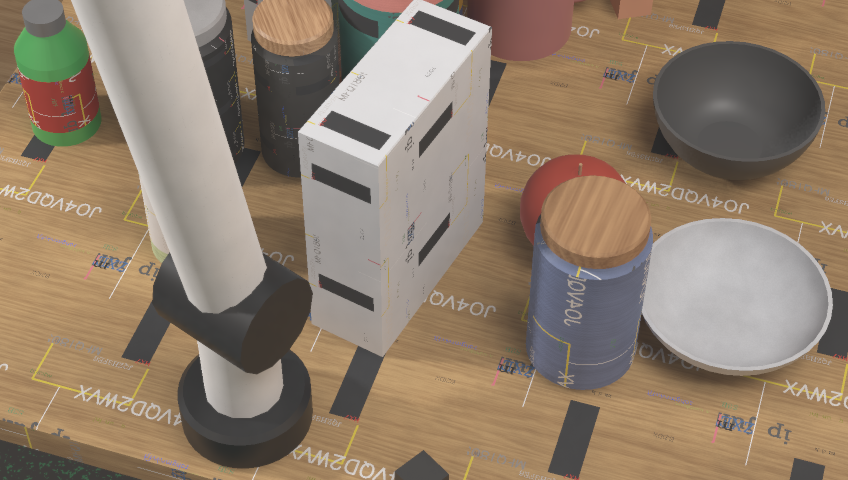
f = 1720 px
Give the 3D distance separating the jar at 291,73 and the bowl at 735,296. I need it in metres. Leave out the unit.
0.36

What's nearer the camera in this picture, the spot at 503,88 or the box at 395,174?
box at 395,174

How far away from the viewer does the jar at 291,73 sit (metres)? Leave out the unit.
1.22

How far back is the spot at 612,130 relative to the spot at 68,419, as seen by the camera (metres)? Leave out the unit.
0.18

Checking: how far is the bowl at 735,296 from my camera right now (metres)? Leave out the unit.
1.23

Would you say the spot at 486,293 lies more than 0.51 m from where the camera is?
Yes

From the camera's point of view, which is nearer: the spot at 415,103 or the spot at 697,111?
spot at 415,103

